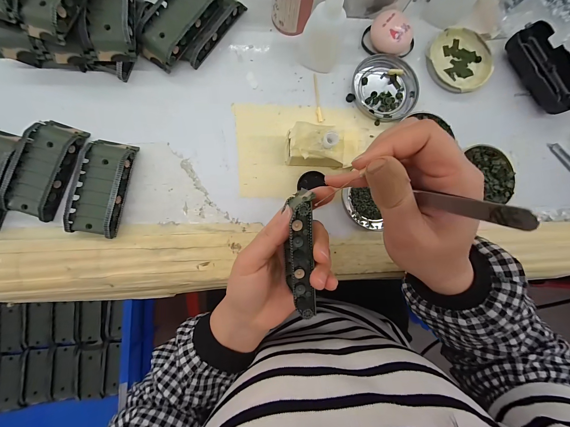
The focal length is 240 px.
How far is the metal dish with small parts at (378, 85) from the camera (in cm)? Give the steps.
Opposite edges: (357, 66), (412, 109)
Physical size ≈ 8.4 cm
Apparent size = √((412 − 357)² + (109 − 66)²) = 70 px
Depth = focal length × physical size / apparent size = 240 × 8.4 / 70 = 28.8 cm
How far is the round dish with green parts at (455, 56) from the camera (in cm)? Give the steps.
Opposite edges: (426, 59), (493, 59)
Physical size ≈ 8.3 cm
Apparent size = 493 − 426 = 67 px
Depth = focal length × physical size / apparent size = 240 × 8.3 / 67 = 29.7 cm
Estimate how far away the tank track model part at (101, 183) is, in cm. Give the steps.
Opposite edges: (110, 141), (87, 232)
Physical size ≈ 9.5 cm
Apparent size = √((110 − 87)² + (232 − 141)²) = 94 px
Depth = focal length × physical size / apparent size = 240 × 9.5 / 94 = 24.3 cm
